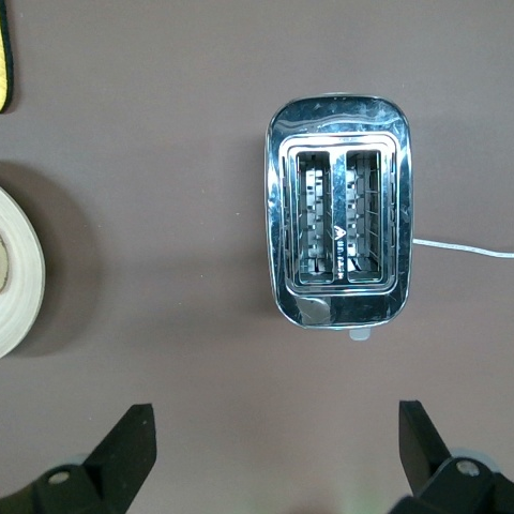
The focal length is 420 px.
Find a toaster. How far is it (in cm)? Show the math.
Pixel: (336, 225)
Edge pixels: (335, 94), (343, 328)
Apparent size = √((343 − 335)² + (328 − 94)²) = 234 px
True size ≈ 24.4 cm
Distance = focal length × true size ÷ apparent size = 420 × 24.4 ÷ 234 = 43.8 cm
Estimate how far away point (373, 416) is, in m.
0.667
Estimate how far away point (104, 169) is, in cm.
60.5
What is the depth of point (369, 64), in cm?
57.5
